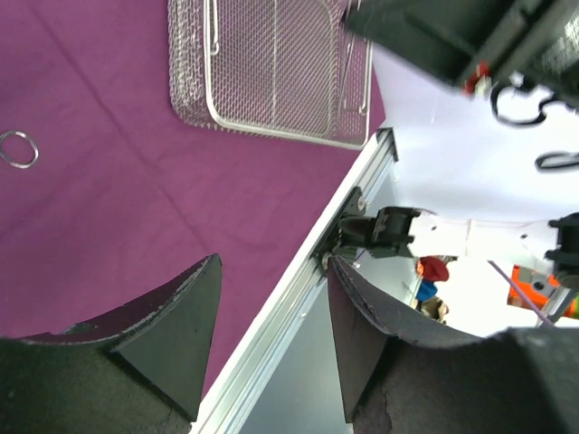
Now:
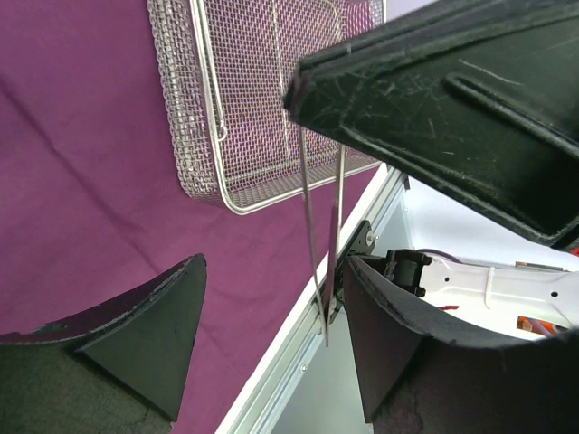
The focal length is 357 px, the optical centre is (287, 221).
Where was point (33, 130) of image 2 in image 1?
[84, 83]
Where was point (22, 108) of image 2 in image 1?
[75, 65]
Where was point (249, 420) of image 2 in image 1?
[256, 354]
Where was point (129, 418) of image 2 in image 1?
on the gripper
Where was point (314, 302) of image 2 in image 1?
[311, 257]
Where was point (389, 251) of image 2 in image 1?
[379, 212]
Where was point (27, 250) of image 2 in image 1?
[81, 182]
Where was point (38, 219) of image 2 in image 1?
[88, 157]
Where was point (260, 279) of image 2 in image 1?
[264, 229]
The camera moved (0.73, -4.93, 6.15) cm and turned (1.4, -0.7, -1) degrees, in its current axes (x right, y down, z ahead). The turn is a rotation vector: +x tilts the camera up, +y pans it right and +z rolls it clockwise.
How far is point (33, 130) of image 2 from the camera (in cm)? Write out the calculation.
In image 1: (84, 83)
Lens distortion: small
Without the rotation = (84, 83) rotated by (-1.4, 0.7, 1) degrees = (94, 90)
Parallax in x = 94 - 33 = 61 px
Pixels from centre = 94 - 287 = -193 px
Depth = (focal length · move right - pixels from centre · move ahead) / parallax = (357 · 0.73 - (-193) · 6.15) / 61 = (260.61 - (-1186.95)) / 61 = 1447.56 / 61 = 23.7 cm
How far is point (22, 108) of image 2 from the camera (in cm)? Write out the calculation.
In image 1: (75, 65)
Lens distortion: small
Without the rotation = (75, 65) rotated by (-1.4, 0.7, 1) degrees = (86, 73)
Parallax in x = 86 - 22 = 64 px
Pixels from centre = 86 - 287 = -201 px
Depth = (focal length · move right - pixels from centre · move ahead) / parallax = (357 · 0.73 - (-201) · 6.15) / 64 = (260.61 - (-1236.15)) / 64 = 1496.76 / 64 = 23.4 cm
